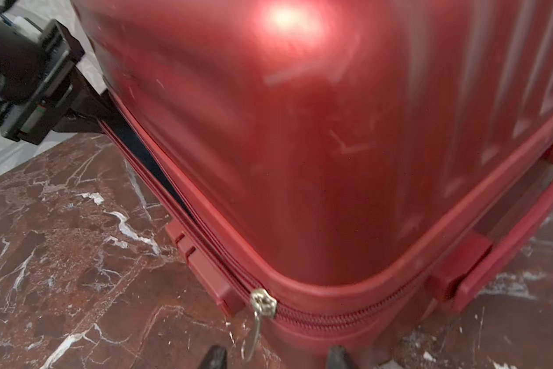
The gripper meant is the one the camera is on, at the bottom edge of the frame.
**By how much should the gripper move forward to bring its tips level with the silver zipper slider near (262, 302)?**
Looks like 0.04 m.

